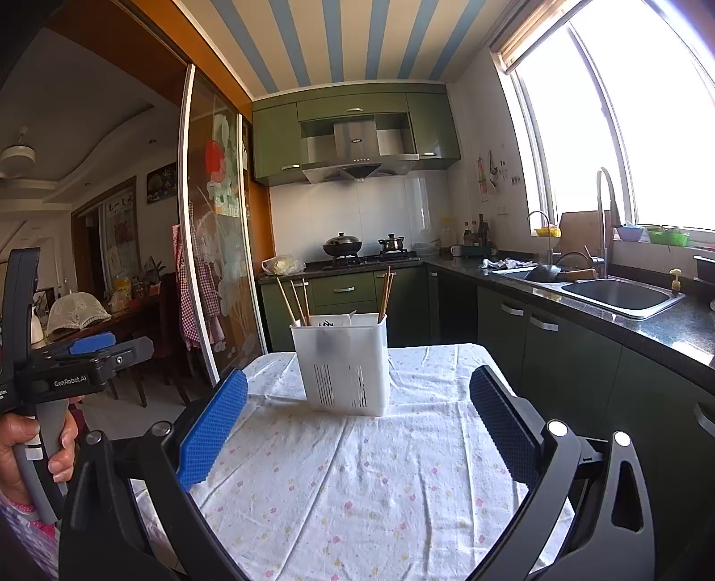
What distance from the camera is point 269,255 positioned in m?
2.397

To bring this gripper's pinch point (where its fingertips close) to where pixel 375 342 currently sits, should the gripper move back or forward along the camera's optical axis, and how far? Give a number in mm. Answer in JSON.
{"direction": "forward", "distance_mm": 251}

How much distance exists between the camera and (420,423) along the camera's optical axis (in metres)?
0.375

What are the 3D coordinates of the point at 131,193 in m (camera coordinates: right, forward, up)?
(-2.791, 2.404, 1.264)

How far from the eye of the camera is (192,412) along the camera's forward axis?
0.080 m

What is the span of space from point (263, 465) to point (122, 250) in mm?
3768

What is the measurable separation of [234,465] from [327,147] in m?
2.625

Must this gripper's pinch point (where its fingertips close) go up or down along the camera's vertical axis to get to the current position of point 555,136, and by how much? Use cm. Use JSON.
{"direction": "up", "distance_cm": 95.9}

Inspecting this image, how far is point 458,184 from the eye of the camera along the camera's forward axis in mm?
2219

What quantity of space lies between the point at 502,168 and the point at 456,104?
856 millimetres

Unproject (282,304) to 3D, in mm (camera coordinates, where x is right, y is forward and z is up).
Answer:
(-563, 2074, -68)

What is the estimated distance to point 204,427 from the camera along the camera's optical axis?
78 millimetres

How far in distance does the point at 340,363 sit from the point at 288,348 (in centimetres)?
185.3

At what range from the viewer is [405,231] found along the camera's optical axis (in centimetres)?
252.2

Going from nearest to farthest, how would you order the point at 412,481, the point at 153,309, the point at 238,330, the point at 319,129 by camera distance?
the point at 412,481, the point at 238,330, the point at 153,309, the point at 319,129

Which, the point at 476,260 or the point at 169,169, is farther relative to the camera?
the point at 169,169

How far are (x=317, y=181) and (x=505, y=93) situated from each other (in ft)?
5.813

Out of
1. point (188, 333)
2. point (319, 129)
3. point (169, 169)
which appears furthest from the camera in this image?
point (169, 169)

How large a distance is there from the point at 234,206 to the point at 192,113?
0.768 m

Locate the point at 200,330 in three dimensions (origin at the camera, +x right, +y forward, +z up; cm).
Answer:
(-74.6, 117.6, -17.2)

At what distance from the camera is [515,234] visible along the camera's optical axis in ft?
5.224

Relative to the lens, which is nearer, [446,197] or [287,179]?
[287,179]

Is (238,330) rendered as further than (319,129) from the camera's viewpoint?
No

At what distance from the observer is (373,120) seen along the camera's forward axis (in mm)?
2035

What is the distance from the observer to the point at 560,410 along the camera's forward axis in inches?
22.08

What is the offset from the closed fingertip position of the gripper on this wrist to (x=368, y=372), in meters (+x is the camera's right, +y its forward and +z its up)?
(0.019, 0.265, -0.077)

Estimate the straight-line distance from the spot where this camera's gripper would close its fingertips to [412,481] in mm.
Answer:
239
